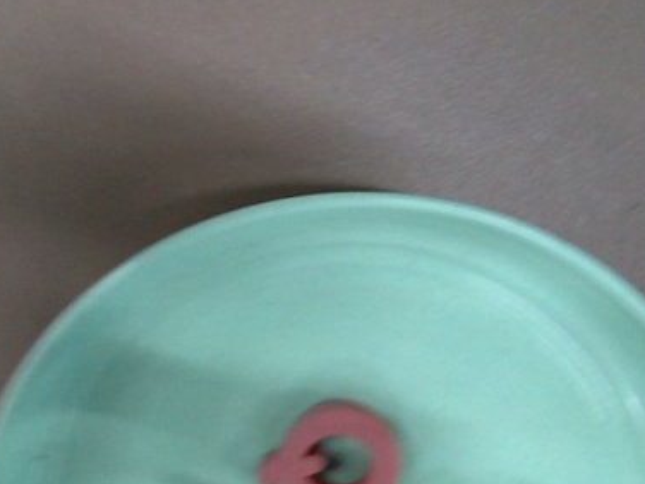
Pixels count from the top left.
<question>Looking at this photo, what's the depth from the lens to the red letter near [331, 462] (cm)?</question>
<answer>18.4</answer>
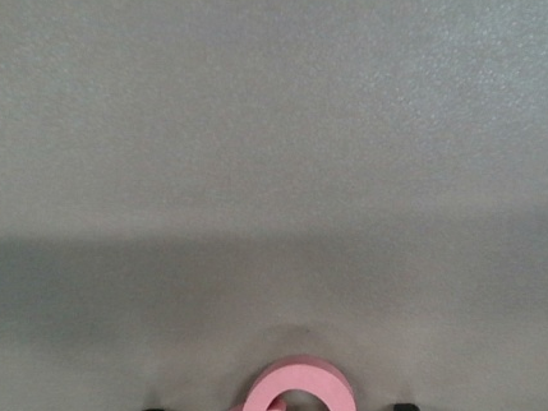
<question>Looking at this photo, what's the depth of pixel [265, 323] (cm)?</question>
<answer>14.4</answer>
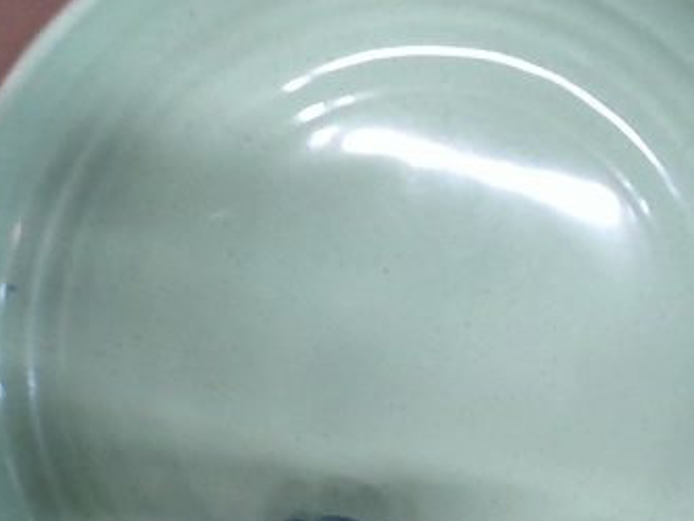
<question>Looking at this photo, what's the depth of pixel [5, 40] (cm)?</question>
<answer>16.8</answer>
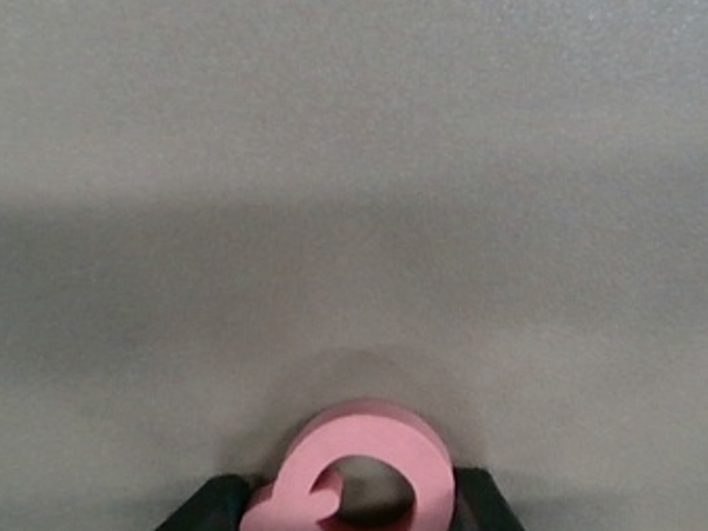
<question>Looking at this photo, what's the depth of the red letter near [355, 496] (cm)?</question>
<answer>15.7</answer>
